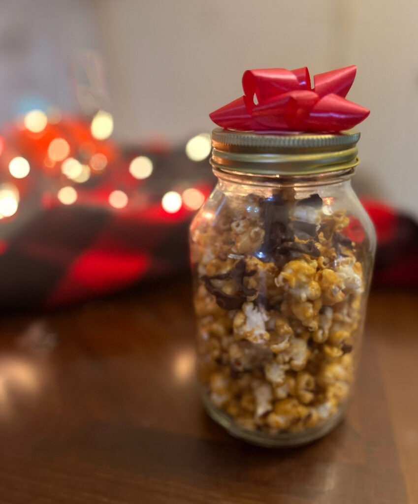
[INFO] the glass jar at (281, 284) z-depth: 26.5 centimetres
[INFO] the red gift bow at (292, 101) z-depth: 25.0 centimetres
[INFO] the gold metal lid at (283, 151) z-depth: 25.1 centimetres
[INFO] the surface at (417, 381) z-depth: 35.8 centimetres
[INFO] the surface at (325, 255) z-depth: 27.4 centimetres
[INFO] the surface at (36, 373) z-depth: 37.8 centimetres
